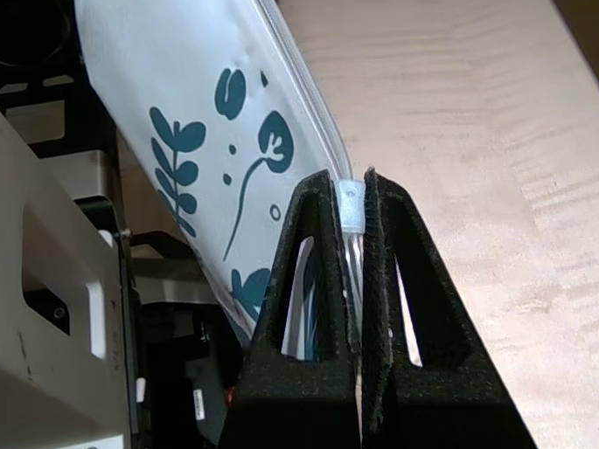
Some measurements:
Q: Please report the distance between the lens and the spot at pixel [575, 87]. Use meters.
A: roughly 0.37 meters
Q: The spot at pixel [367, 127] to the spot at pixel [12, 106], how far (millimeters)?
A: roughly 406 millimeters
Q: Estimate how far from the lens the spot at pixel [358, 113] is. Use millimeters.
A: roughly 373 millimeters
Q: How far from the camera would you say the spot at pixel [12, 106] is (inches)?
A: roughly 23 inches
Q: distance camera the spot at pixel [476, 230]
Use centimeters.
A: roughly 33 centimeters
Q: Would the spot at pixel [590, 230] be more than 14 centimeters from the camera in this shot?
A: yes
